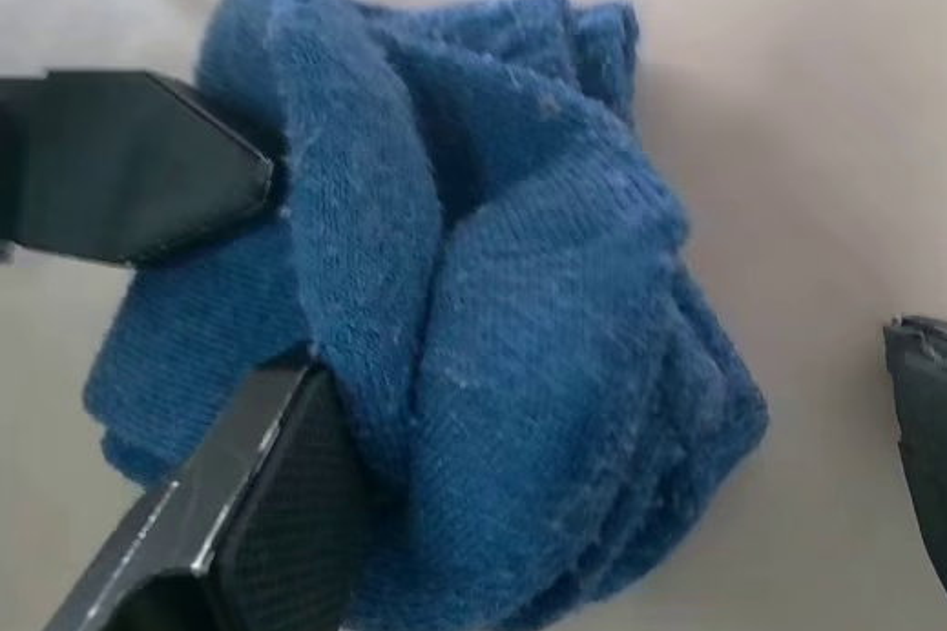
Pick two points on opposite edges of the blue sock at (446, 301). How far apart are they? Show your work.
Real size ≈ 7.7 cm
Edges: (245, 233), (765, 410)
Size in pixels = √((765 − 245)² + (410 − 233)²) = 549 px
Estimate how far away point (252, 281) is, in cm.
10.2
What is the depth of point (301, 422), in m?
0.070
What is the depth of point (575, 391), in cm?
7.4
